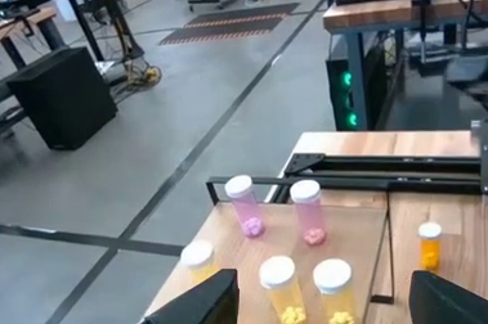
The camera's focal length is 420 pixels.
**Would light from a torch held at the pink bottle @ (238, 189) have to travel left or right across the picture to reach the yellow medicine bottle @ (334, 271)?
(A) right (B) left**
(A)

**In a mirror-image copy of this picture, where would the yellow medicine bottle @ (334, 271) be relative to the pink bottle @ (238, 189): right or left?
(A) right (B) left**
(B)

